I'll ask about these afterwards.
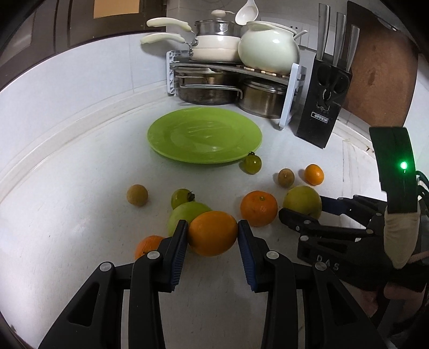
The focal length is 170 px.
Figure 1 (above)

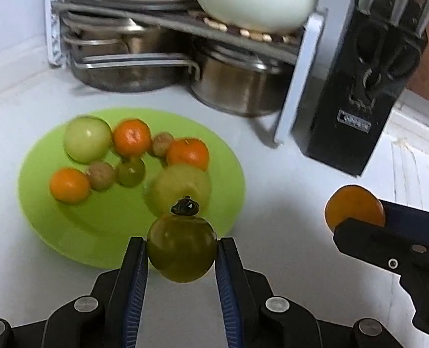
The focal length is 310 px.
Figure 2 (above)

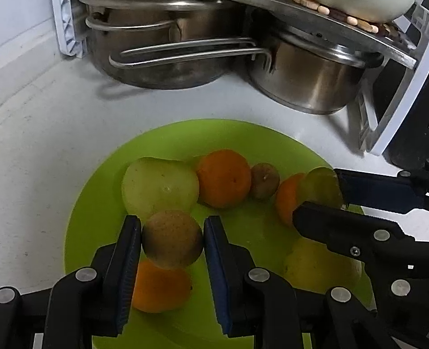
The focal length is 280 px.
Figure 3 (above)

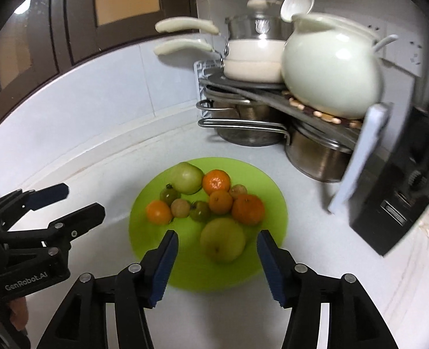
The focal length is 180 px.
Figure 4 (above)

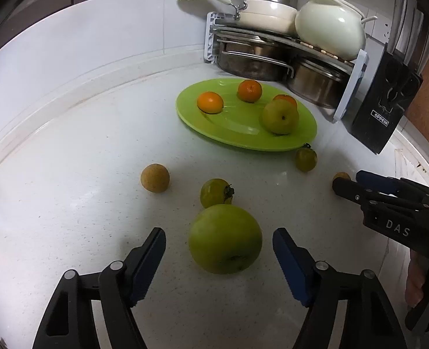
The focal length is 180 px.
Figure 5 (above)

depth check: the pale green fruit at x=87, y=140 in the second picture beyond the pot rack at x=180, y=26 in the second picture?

No

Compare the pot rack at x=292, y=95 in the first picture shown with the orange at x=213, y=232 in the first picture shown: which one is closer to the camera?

The orange

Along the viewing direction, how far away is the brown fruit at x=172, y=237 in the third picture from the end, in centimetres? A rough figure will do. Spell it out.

Eleven centimetres

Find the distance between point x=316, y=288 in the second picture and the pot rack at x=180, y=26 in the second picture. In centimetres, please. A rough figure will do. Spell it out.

Thirty-one centimetres

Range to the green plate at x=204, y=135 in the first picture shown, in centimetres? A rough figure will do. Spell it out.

Thirty-one centimetres

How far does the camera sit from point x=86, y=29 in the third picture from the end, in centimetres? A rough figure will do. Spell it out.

Twenty-nine centimetres

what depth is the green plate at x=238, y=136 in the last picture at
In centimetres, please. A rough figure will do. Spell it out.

Twenty-one centimetres

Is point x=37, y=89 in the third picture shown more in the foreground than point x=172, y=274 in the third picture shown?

No

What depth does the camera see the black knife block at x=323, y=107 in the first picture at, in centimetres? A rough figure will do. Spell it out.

Twenty-eight centimetres

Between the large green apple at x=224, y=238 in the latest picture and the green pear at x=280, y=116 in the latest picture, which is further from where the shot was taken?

The green pear

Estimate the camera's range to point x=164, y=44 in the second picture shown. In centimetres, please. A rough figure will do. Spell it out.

Forty-one centimetres

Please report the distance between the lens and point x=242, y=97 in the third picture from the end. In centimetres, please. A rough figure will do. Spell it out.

Thirty-one centimetres

